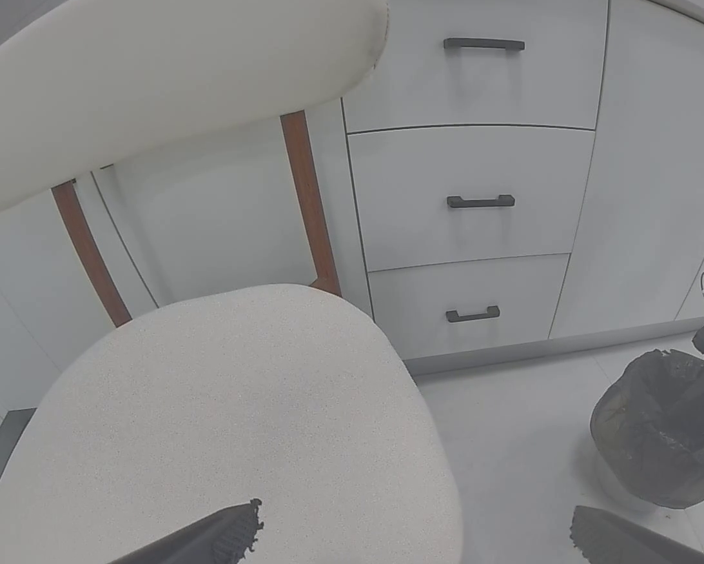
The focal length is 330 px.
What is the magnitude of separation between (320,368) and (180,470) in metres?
0.131

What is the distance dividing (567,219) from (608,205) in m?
0.086

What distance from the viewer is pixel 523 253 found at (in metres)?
0.544

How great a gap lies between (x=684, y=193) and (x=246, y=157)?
0.766 m

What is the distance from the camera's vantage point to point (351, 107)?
0.436 metres

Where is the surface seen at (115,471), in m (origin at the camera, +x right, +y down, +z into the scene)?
(-0.181, 0.126, 0.198)

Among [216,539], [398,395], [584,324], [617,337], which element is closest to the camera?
[216,539]

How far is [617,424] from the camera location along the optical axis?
355 mm

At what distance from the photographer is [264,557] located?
143 millimetres

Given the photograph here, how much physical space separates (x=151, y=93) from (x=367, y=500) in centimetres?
40.3

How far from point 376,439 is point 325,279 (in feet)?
0.958

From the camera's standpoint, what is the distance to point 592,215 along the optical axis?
49.7cm

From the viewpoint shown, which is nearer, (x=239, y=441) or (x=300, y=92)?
(x=239, y=441)

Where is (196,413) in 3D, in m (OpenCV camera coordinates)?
(-0.125, 0.097, 0.242)

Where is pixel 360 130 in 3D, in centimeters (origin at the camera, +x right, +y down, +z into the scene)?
(0.6, -20.7, 45.3)

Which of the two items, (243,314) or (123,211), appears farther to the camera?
(123,211)

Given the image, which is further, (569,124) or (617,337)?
(617,337)

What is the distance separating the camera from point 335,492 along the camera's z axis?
0.574 ft

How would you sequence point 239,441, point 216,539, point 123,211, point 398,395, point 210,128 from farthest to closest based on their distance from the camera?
point 123,211
point 210,128
point 398,395
point 239,441
point 216,539

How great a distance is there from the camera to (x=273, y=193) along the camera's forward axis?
1.633ft

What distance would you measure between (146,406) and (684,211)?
886 mm

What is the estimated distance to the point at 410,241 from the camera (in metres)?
0.538

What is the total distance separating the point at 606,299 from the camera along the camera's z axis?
0.593 meters
